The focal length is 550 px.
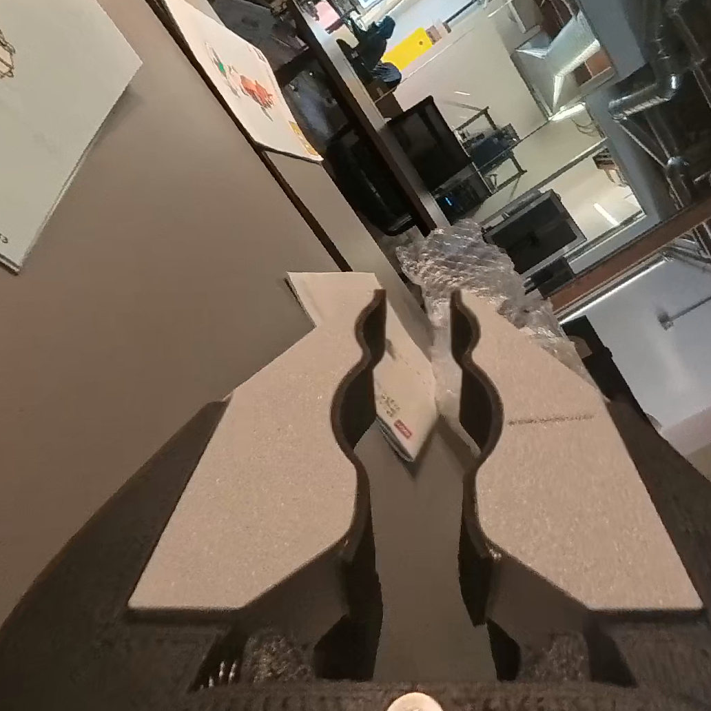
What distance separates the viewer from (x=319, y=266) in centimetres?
38.0

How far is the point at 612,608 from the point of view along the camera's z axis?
61 mm

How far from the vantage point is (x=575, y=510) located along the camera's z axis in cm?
7.3

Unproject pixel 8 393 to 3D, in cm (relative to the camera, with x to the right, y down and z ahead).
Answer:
(-7.7, 0.9, 13.8)

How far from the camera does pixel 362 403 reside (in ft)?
0.34

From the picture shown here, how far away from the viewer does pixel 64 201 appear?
193mm

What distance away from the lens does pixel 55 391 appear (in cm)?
14.9

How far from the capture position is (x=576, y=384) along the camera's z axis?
0.10 metres

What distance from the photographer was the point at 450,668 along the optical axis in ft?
0.75

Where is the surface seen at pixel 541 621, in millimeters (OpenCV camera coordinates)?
(23, 33, 66)

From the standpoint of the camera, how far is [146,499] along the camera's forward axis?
0.08m
